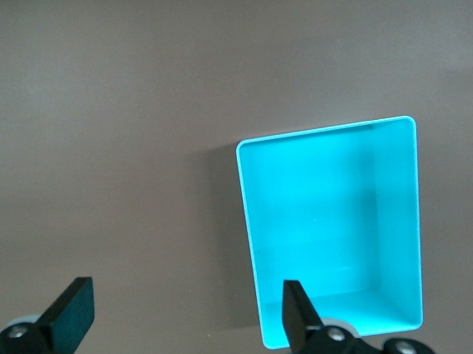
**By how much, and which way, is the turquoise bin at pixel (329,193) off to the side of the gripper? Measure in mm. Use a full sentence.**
To be in line with the turquoise bin, the fingertips should slide 213 millimeters to the right.

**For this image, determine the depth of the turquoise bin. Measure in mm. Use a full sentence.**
Judging by eye, the turquoise bin is 543 millimeters from the camera.

